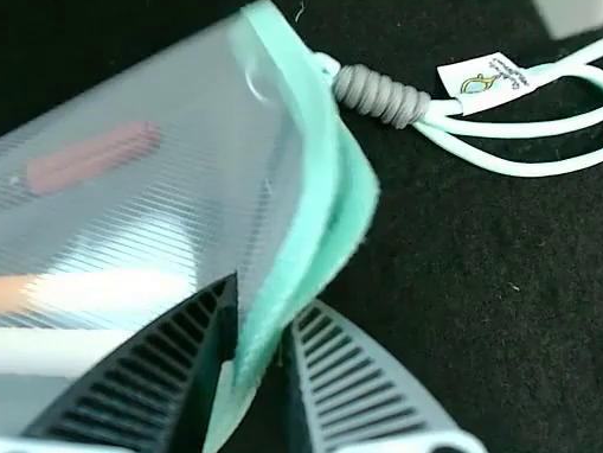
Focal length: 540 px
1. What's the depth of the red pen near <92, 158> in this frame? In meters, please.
0.169 meters
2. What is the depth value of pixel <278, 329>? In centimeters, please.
12.0 centimeters
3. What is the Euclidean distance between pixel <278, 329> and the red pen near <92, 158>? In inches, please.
3.5 inches
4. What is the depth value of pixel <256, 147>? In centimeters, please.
16.9 centimeters
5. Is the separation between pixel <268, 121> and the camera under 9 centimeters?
no
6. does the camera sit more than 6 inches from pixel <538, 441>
yes
